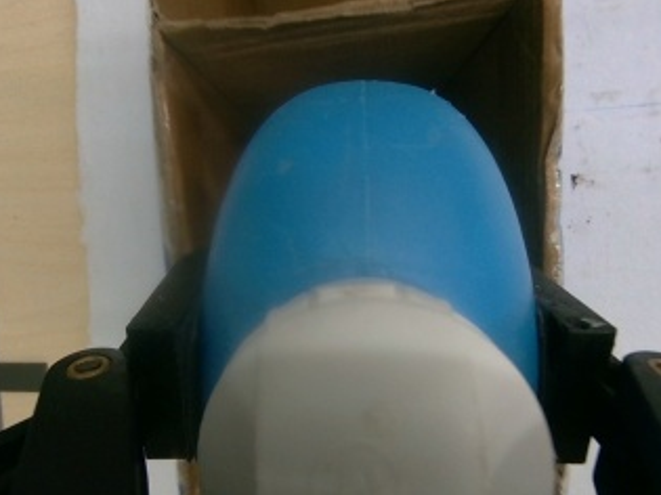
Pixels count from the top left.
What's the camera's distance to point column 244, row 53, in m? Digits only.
0.127
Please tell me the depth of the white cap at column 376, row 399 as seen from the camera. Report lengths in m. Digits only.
0.054
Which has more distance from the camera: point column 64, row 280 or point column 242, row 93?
point column 64, row 280
